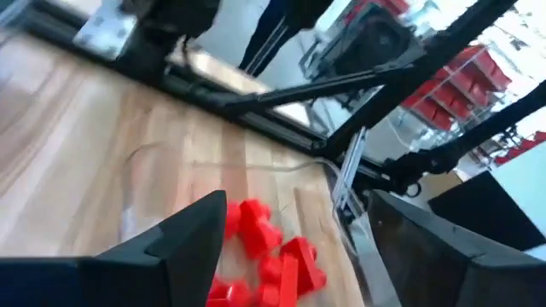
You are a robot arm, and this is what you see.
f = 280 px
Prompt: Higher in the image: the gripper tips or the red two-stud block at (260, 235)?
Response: the gripper tips

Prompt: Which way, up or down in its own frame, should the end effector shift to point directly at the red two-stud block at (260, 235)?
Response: down

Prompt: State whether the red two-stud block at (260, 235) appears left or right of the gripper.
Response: left

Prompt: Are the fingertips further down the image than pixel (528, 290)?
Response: no

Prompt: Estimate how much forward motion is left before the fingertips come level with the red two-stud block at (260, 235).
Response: approx. 16.2 cm

